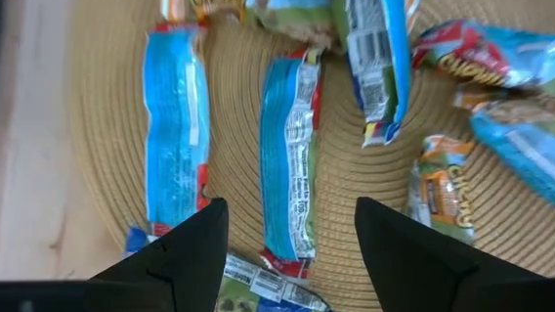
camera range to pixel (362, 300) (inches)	7.5
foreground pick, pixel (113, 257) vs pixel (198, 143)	pixel (198, 143)
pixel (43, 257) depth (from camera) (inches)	8.1
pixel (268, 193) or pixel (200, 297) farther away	pixel (268, 193)
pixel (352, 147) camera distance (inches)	7.3
